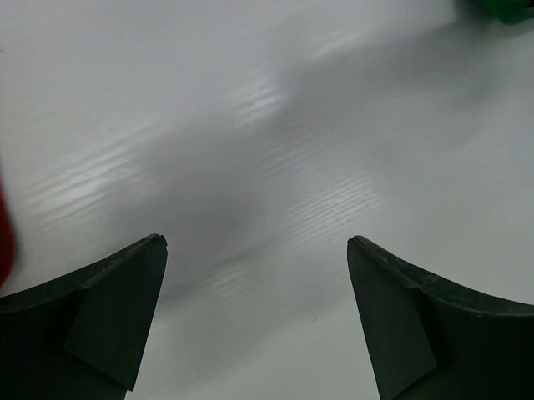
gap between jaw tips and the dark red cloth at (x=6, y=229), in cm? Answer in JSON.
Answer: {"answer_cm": 12.8}
